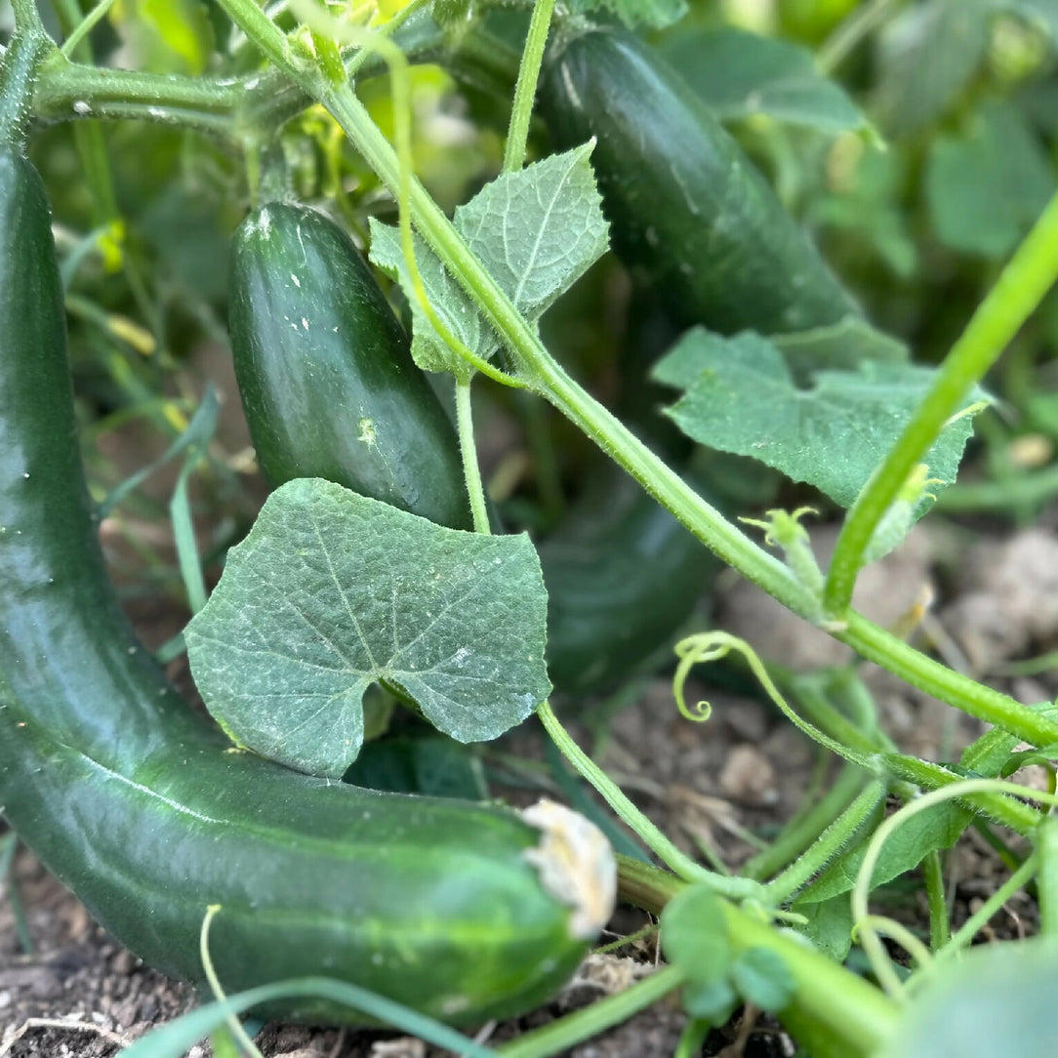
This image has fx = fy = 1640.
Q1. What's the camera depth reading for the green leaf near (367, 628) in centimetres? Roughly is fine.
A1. About 32 cm.

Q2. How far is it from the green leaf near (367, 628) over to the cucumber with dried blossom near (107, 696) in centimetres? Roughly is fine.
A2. About 6 cm.

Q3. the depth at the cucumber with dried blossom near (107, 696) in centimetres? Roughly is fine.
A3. About 34 cm.

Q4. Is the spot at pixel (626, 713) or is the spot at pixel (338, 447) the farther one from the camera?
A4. The spot at pixel (626, 713).

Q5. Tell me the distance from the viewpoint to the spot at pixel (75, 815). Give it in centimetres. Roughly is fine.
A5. About 32 cm.

